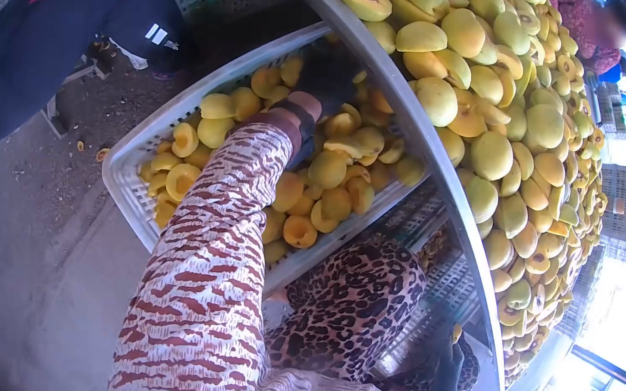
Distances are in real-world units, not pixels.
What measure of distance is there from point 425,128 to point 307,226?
0.918ft

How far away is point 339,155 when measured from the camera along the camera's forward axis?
0.431 m

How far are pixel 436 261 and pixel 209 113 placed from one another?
0.870m

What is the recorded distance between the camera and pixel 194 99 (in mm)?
369

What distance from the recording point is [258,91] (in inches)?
16.27

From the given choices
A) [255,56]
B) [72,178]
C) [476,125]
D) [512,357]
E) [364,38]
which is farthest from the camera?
[72,178]

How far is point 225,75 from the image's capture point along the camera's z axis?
1.175 ft

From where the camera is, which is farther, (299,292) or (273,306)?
(273,306)

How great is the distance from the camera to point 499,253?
321mm

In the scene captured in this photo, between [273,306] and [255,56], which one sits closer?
[255,56]

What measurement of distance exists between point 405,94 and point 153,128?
0.367 m

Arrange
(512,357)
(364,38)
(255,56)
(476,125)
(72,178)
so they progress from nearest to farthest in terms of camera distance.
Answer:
1. (364,38)
2. (476,125)
3. (255,56)
4. (512,357)
5. (72,178)

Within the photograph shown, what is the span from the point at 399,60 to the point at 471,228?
239 millimetres

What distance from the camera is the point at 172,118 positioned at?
0.372 meters

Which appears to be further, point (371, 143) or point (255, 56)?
point (371, 143)

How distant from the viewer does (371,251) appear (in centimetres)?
37.7

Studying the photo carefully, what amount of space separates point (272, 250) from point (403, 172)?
0.956ft

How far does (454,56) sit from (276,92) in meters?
0.317

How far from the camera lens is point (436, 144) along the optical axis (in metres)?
0.268

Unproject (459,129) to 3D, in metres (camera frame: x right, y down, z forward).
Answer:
(0.192, -0.088, 0.287)

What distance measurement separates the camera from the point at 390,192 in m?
0.474

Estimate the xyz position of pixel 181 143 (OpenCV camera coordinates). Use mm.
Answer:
(-234, -97, 411)

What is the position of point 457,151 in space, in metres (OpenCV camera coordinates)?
(0.193, -0.061, 0.299)
